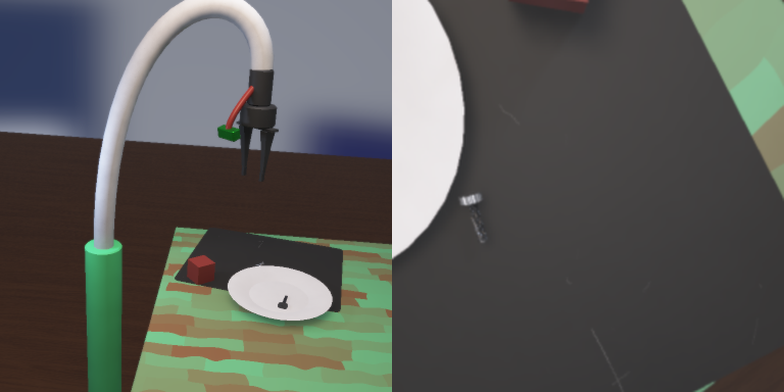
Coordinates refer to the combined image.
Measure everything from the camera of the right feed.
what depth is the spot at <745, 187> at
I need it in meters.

0.331

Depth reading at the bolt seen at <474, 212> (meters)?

0.314

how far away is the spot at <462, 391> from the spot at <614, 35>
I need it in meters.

0.263

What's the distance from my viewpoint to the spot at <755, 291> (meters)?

0.348

